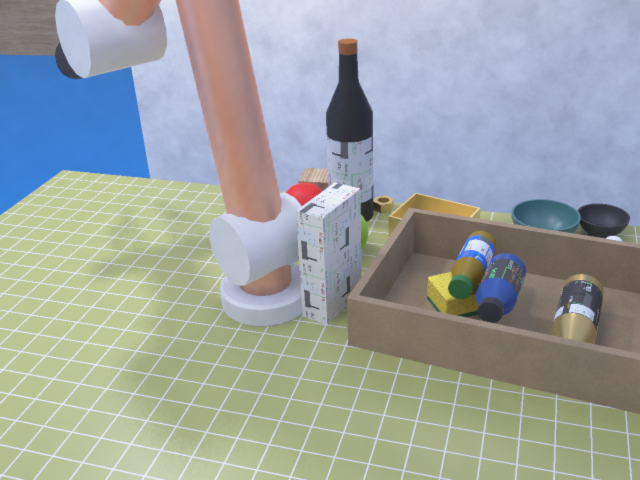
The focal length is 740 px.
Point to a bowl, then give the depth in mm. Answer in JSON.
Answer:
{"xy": [546, 215], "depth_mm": 1213}

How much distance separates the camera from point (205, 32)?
0.883m

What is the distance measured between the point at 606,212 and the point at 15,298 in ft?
3.075

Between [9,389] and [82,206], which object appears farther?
[82,206]

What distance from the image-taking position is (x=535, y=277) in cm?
108.4

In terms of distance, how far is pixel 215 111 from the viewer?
918mm

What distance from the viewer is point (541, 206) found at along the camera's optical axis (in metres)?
1.213

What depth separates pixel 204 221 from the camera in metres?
1.281

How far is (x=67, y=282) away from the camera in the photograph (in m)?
1.129

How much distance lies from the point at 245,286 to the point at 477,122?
2.473 feet

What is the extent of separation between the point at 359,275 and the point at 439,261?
5.90 inches

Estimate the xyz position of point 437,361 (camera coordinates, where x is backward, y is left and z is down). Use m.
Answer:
(-0.921, -0.147, 0.151)

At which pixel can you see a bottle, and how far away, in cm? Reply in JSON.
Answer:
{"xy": [350, 130], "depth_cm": 116.4}

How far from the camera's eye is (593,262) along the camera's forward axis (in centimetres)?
104.4

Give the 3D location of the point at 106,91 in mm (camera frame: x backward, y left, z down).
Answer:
(-3952, 1142, -795)

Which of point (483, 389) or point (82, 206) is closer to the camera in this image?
point (483, 389)

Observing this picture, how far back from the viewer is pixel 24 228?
128.6 cm

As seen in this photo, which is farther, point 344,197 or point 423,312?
point 344,197

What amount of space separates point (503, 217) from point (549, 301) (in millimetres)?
253
